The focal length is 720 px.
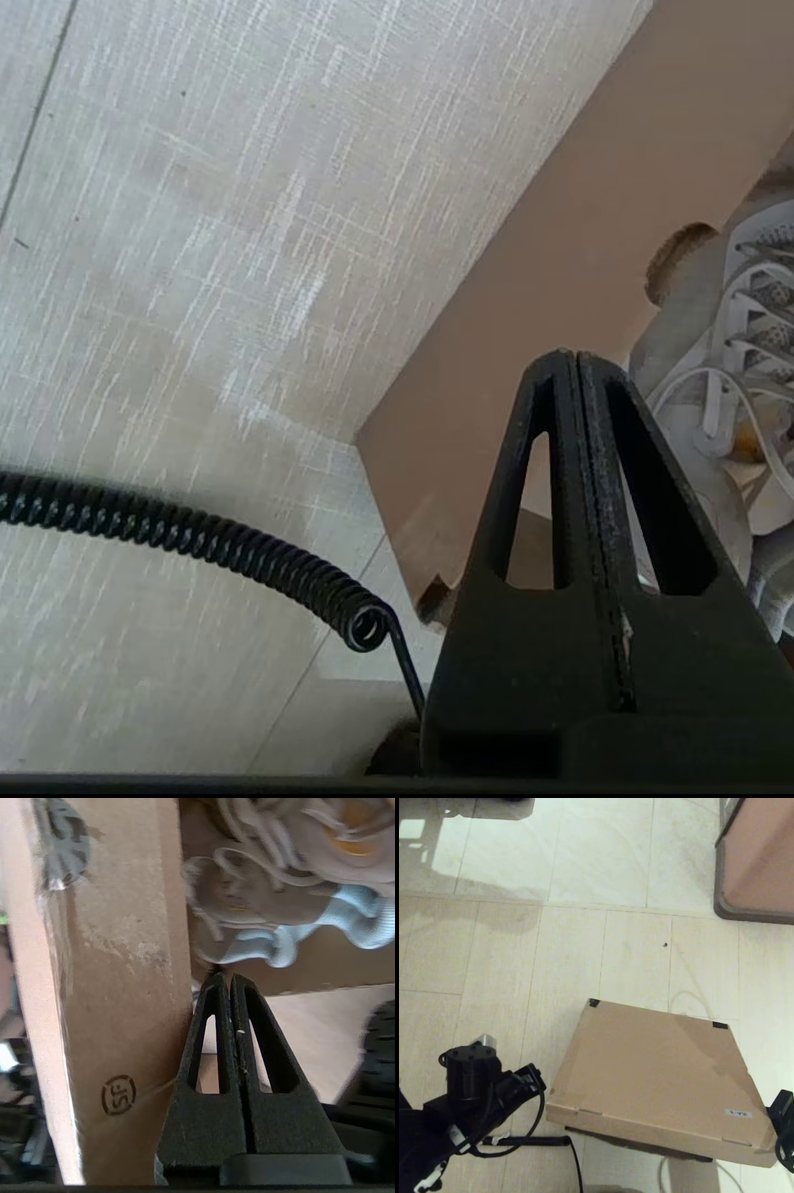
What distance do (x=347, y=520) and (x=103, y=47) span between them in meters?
0.248

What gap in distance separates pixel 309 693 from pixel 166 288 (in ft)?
0.878

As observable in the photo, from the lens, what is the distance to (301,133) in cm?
32.4

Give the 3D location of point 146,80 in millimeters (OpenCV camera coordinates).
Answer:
(-96, -124, 301)

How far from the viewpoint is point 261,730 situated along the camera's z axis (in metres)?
0.459

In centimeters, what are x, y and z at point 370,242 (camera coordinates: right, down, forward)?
(-1.2, -7.4, 35.4)

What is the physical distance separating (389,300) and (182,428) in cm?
11.8

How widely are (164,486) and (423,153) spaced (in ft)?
0.677

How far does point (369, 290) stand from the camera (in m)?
0.363

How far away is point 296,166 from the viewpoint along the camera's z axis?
1.085 ft

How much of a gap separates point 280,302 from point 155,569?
15.8 centimetres

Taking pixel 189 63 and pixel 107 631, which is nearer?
pixel 189 63

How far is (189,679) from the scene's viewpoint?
0.430m

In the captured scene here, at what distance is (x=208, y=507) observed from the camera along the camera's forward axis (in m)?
0.389

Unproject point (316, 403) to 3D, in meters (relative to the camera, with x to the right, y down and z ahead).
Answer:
(-0.040, 0.004, 0.382)

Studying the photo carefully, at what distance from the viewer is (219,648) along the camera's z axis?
1.405ft

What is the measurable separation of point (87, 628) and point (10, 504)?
0.096m

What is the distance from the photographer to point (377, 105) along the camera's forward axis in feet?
1.072

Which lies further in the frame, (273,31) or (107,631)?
(107,631)

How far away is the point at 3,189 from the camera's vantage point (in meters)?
0.304

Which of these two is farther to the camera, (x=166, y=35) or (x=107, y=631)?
(x=107, y=631)
